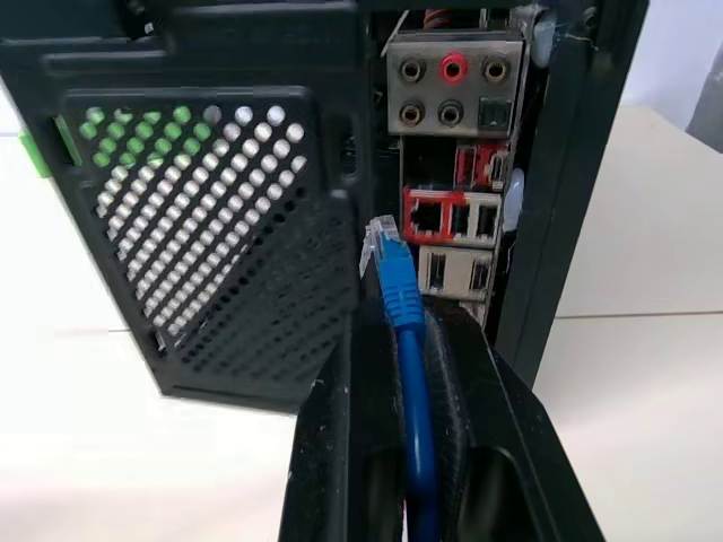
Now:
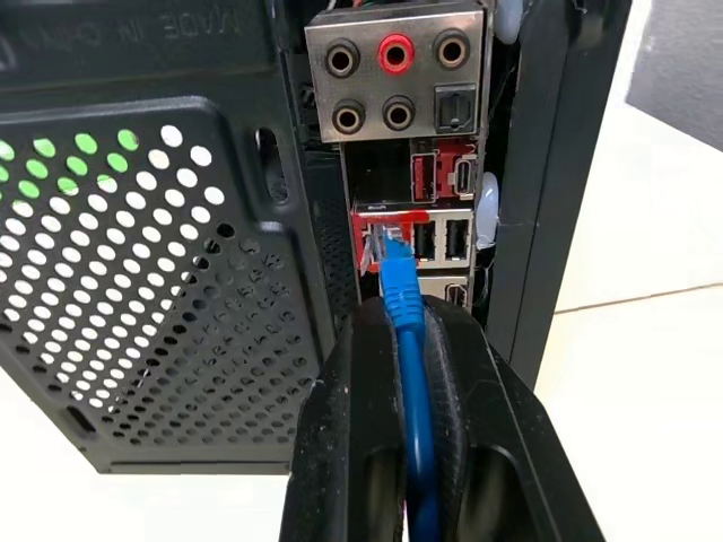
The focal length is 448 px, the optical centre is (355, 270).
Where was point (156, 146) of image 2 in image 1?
[264, 121]
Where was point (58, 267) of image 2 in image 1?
[169, 210]
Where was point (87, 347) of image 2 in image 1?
[176, 279]
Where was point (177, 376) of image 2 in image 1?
[242, 314]
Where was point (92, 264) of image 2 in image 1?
[195, 210]
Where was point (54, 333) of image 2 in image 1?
[154, 265]
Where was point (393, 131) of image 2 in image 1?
[444, 127]
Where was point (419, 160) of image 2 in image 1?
[462, 152]
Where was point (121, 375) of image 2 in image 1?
[198, 307]
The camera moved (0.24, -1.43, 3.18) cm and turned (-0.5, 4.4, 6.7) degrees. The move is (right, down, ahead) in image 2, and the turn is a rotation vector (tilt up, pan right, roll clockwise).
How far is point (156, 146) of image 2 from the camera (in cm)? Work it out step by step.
In image 1: (264, 121)
Lens distortion: small
Without the rotation = (264, 121) rotated by (0.5, -4.4, -6.7) degrees = (210, 128)
Disparity in x = 210 - 156 = 54 px
Pixels from centre = 210 - 355 = -145 px
Depth = (focal length * move right - pixels from centre * move ahead) / disparity = (448 * 0.24 - (-145) * 3.18) / 54 = (107.52 - (-461.1)) / 54 = 568.62 / 54 = 10.5 cm
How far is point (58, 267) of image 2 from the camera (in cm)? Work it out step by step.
In image 1: (169, 210)
Lens distortion: small
Without the rotation = (169, 210) rotated by (0.5, -4.4, -6.7) degrees = (121, 229)
Disparity in x = 121 - 58 = 63 px
Pixels from centre = 121 - 355 = -234 px
Depth = (focal length * move right - pixels from centre * move ahead) / disparity = (448 * 0.24 - (-234) * 3.18) / 63 = (107.52 - (-744.12)) / 63 = 851.64 / 63 = 13.5 cm
